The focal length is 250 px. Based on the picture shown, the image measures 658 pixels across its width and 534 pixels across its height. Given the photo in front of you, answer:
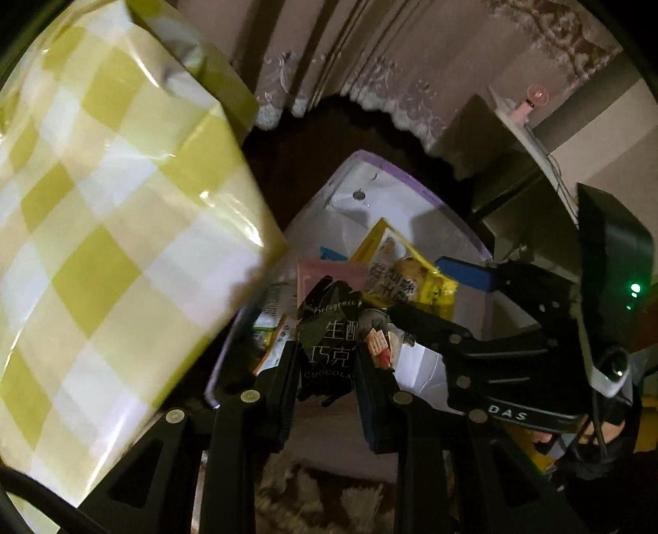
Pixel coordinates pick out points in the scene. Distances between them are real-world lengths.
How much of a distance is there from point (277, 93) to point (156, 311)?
3.123 feet

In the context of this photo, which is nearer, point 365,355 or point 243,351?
point 365,355

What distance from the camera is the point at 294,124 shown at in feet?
3.739

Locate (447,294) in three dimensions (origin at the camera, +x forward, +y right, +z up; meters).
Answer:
(0.175, 0.093, -0.009)

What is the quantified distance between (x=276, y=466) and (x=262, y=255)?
0.138 meters

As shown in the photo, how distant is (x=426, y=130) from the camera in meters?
1.244

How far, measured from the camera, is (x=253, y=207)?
15.4cm

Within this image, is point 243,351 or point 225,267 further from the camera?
point 243,351

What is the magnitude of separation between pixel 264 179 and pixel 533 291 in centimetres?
101.6

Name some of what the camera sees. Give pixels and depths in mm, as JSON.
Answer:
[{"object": "black chocolate packet", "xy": [329, 329], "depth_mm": 116}]

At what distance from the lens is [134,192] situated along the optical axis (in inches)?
5.23

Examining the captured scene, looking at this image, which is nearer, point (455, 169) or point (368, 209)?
point (368, 209)

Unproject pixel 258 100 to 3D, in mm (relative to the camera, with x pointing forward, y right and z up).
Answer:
(753, -248, 690)

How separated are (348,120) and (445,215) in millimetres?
1369

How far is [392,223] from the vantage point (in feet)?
1.181

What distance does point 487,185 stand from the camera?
1285 mm

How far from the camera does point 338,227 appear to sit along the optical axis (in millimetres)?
365

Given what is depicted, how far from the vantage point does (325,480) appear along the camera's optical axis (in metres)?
0.137
